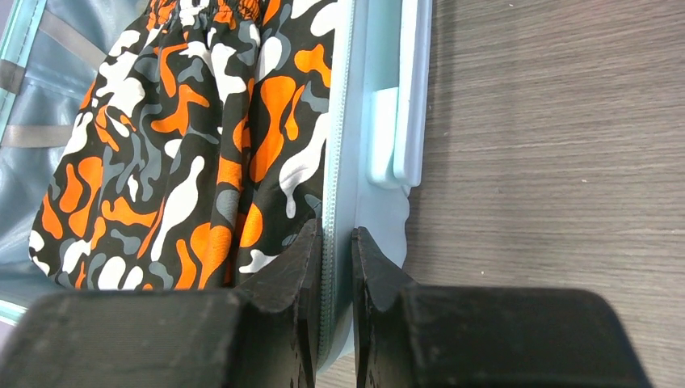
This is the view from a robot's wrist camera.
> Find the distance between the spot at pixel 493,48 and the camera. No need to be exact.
Approximately 24 centimetres
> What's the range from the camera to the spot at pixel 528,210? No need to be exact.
Approximately 21 centimetres
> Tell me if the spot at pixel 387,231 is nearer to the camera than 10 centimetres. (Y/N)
N
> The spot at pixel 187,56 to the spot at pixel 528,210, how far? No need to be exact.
Approximately 24 centimetres
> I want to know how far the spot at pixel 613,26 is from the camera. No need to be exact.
Approximately 21 centimetres
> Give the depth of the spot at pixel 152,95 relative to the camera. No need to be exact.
Approximately 26 centimetres
